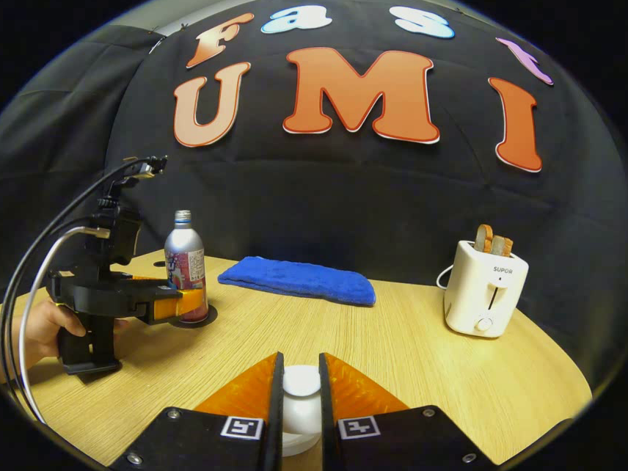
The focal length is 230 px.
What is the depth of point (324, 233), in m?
0.63
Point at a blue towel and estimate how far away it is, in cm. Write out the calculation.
Location: (278, 276)
Endpoints: (228, 269), (372, 290)
Span in pixels = sqrt((372 - 228)^2 + (290 - 269)^2) = 146 px
True span: about 36.6 cm
Distance from the camera = focal length * true span / span in pixels = 230 * 36.6 / 146 = 57.7 cm
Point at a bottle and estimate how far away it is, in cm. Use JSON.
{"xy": [183, 249], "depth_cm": 31.7}
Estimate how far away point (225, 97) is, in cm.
56.4
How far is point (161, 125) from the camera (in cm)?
67.3
